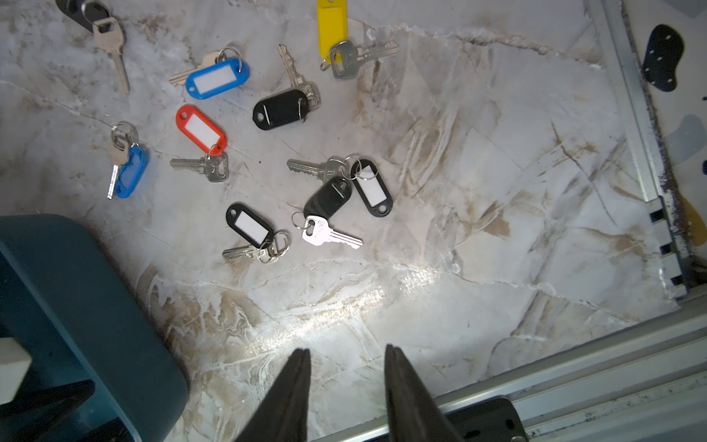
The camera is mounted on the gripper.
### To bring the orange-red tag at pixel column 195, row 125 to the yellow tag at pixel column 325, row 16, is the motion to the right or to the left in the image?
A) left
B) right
B

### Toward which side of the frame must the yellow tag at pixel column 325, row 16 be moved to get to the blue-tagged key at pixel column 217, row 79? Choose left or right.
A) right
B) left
B

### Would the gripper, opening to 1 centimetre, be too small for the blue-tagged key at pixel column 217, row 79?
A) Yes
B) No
A

